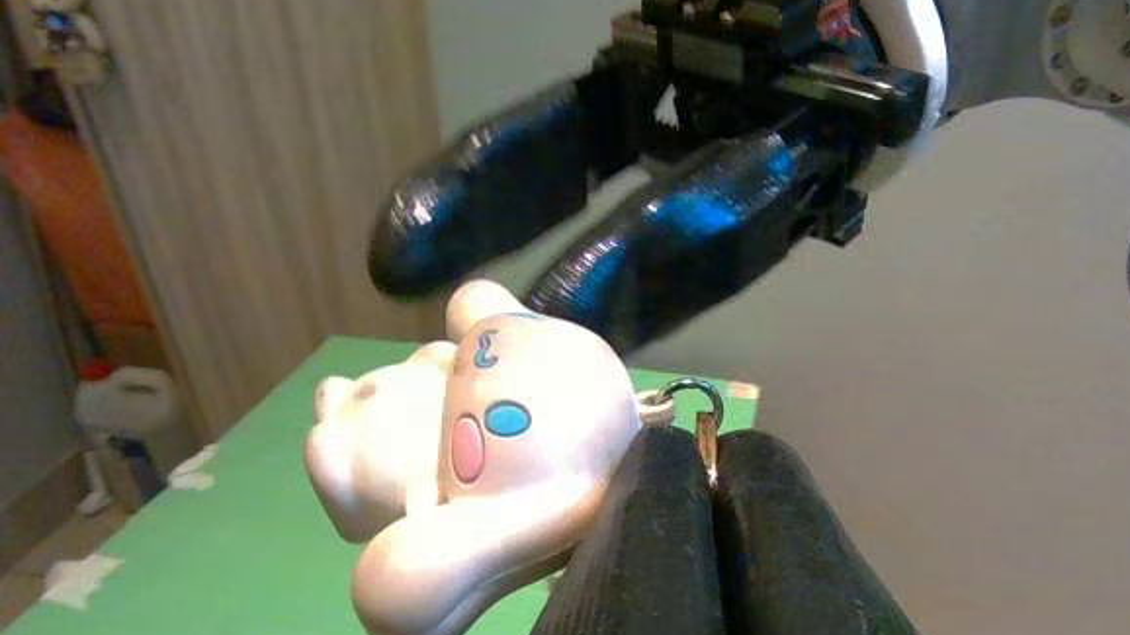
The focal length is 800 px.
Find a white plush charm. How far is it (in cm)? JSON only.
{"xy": [466, 456], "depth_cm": 10.2}
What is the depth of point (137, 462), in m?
1.11
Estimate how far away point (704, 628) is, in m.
0.06
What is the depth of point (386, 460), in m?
0.11
